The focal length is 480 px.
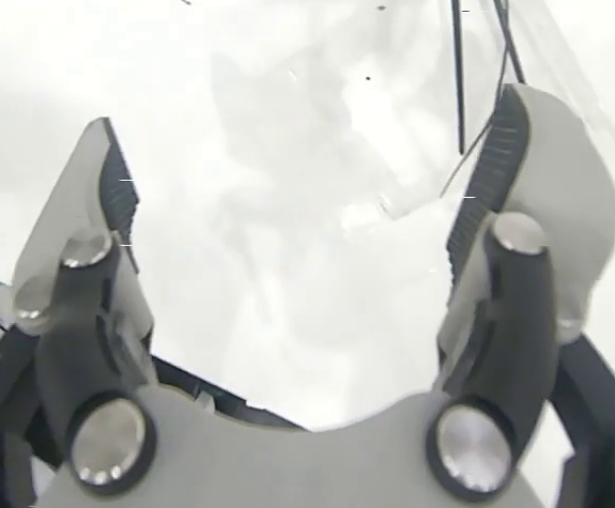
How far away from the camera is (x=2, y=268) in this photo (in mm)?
289

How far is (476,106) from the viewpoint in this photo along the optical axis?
0.174m

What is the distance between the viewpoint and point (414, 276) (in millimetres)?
225

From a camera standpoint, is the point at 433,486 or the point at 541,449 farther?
the point at 541,449

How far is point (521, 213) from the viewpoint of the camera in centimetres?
8.7

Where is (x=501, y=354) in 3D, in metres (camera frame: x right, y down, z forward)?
(0.028, 0.013, 0.078)

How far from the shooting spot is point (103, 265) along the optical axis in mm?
91

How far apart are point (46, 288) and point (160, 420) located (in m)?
0.036

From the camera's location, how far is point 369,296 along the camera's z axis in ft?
0.778

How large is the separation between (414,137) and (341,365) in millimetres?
127

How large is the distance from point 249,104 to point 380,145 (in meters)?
0.057

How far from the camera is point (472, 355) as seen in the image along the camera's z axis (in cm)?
7.9

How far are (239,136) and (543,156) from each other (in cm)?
14.0

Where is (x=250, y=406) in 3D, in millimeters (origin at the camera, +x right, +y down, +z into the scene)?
(-31, 76, 297)

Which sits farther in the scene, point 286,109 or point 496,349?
point 286,109

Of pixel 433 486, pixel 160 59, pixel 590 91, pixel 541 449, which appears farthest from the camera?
pixel 541 449

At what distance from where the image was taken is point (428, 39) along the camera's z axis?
16.3 cm

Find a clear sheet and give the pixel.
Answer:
(584,92)

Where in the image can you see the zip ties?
(458,40)
